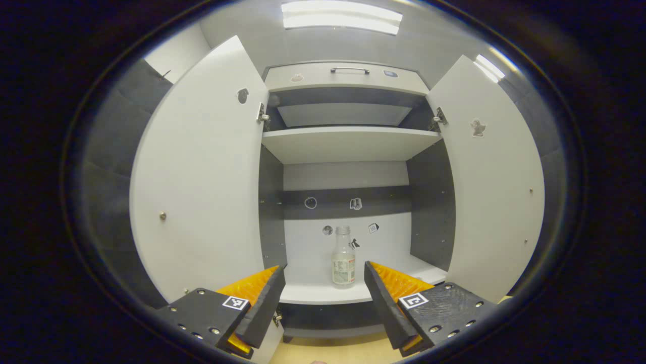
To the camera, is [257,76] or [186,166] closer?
[186,166]

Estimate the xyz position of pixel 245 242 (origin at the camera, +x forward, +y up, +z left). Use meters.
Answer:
(0.264, -0.126, 0.149)

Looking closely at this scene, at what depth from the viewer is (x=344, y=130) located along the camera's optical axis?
0.371 meters

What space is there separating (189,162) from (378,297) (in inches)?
9.66

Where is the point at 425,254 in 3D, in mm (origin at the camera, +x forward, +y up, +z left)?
(455, -291, -375)

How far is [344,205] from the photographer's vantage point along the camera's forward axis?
2.000 feet

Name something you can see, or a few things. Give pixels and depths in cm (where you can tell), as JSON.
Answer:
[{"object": "clear plastic bottle", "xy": [344, 257]}, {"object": "drawer", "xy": [347, 75], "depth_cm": 39.3}]

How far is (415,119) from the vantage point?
48.2cm

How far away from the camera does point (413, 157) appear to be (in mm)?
564

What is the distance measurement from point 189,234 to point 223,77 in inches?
10.96

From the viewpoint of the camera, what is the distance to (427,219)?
18.69 inches

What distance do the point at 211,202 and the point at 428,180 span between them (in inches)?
23.32

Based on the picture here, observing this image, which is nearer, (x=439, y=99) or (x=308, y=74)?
(x=439, y=99)

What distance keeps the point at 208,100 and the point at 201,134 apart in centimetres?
6.2

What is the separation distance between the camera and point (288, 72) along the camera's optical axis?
1.343 feet

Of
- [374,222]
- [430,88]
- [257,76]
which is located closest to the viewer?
[257,76]

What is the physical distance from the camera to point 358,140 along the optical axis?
0.423 metres

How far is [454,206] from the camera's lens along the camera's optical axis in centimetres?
32.4
